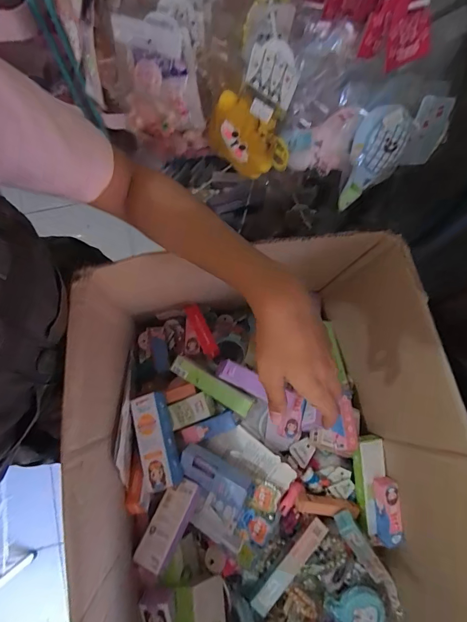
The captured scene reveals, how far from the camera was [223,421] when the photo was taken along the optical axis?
492 mm

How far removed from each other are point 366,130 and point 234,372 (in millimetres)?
315

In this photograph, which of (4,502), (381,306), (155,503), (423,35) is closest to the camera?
(423,35)

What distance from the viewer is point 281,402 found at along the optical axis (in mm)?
280

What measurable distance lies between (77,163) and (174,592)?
0.491 m

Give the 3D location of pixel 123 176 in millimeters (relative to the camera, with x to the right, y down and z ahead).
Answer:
(-95, -117, 306)

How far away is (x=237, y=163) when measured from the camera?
37.4cm

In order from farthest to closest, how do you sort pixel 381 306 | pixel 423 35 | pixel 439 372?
pixel 381 306, pixel 439 372, pixel 423 35

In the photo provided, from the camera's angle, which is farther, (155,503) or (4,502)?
(4,502)

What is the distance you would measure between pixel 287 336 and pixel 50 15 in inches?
38.45

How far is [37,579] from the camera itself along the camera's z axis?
1.052m

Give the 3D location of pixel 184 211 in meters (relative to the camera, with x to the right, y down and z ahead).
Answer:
(-0.040, -0.081, 0.288)

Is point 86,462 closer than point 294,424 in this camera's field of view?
Yes

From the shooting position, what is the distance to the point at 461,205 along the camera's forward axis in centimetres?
56.0

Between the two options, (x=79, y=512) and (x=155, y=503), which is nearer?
(x=79, y=512)

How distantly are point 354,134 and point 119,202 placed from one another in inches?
9.04

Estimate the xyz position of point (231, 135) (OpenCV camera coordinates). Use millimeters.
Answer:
(-2, -176, 353)

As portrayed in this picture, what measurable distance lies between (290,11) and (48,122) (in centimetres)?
21.7

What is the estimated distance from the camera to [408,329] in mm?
408

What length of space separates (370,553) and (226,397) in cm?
29.5

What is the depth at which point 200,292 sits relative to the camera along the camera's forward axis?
52.6 centimetres

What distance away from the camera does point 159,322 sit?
1.995 ft

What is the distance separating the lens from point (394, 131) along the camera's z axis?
33.0cm
